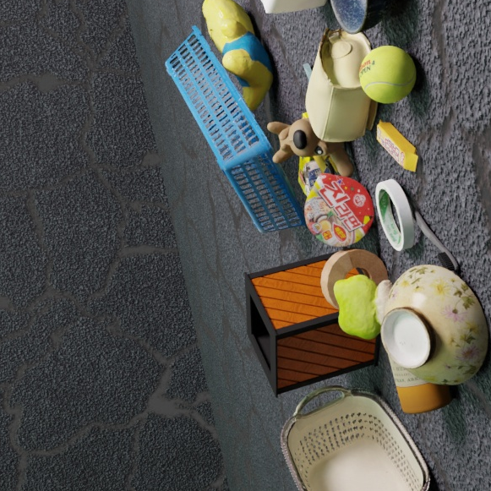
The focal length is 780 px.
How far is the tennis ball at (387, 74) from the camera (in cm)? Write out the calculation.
Edges: (358, 73), (416, 73)
True size ~ 6.7 cm
Apparent size = 416 - 358 = 58 px
Distance = focal length * true size / apparent size = 780 * 6.7 / 58 = 90.1 cm
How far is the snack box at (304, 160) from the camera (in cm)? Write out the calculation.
Edges: (308, 114), (302, 191)
True size ~ 12.5 cm
Apparent size = sqrt((308 - 302)**2 + (191 - 114)**2) = 77 px
Distance = focal length * true size / apparent size = 780 * 12.5 / 77 = 126.6 cm
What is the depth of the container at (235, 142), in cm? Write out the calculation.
Edges: (182, 42), (285, 229)
True size ~ 38.6 cm
Apparent size = sqrt((285 - 182)**2 + (229 - 42)**2) = 213 px
Distance = focal length * true size / apparent size = 780 * 38.6 / 213 = 141.4 cm
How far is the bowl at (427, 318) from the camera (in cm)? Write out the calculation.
Edges: (435, 265), (435, 384)
True size ~ 13.8 cm
Apparent size = 384 - 265 = 119 px
Distance = focal length * true size / apparent size = 780 * 13.8 / 119 = 90.5 cm
